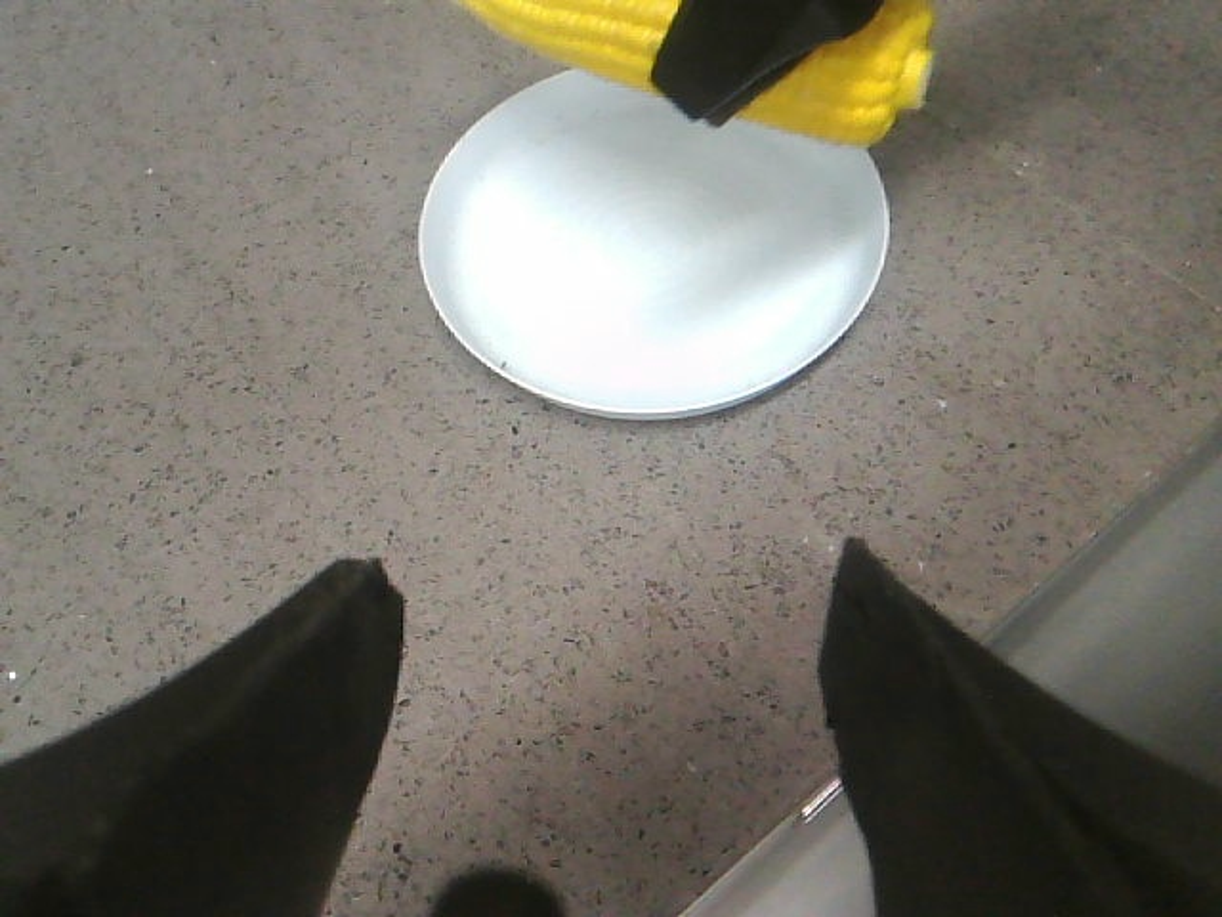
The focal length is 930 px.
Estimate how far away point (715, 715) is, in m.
0.289
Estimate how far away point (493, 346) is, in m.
0.353
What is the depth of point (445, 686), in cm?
29.9
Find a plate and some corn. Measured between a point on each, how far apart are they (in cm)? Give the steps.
Plate: at (642, 262), depth ≈ 37.8 cm
Corn: at (846, 94), depth ≈ 27.7 cm
Difference in the image plane ≈ 6.6 cm
Depth difference = 37.8 − 27.7 = 10.1 cm
Total distance = √(difference in the image plane² + depth difference²) = √(6.6² + 10.1²) = 12.1 cm
